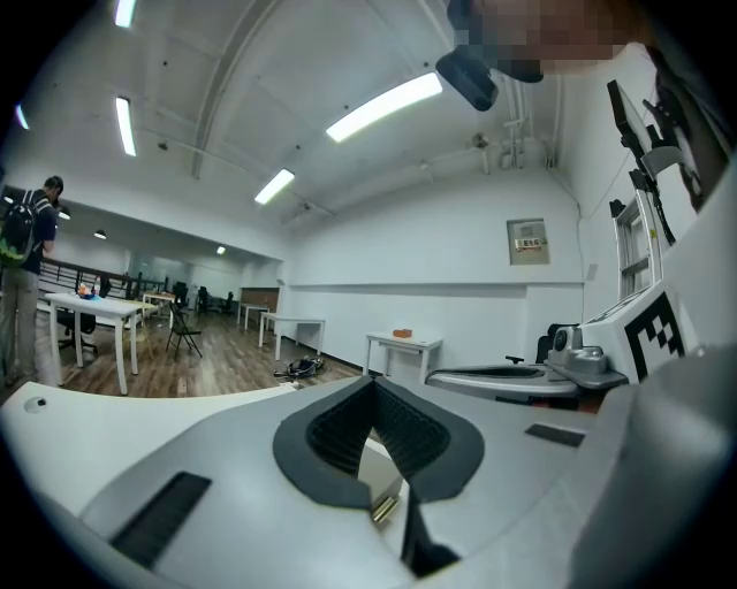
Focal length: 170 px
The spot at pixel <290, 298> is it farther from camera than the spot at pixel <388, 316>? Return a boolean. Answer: True
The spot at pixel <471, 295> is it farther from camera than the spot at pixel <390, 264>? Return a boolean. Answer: False
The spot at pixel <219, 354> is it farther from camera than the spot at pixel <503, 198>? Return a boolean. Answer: True
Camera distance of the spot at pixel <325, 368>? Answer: 2.57 metres
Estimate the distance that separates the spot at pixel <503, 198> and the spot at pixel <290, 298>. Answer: 4.67 metres
